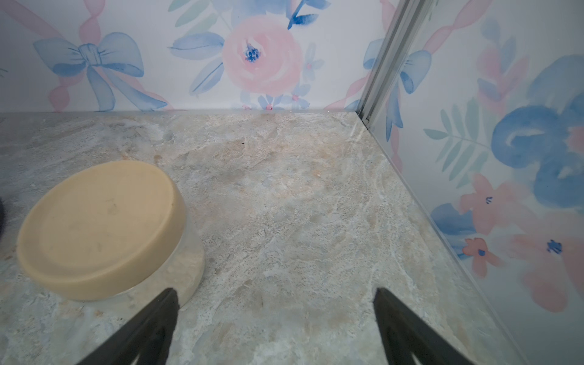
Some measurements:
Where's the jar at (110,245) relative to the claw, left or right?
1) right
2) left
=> 2) left
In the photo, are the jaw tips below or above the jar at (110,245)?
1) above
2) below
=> 2) below
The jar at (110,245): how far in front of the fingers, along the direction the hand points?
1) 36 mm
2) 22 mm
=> 2) 22 mm
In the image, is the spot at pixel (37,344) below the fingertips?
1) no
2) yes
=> 2) yes
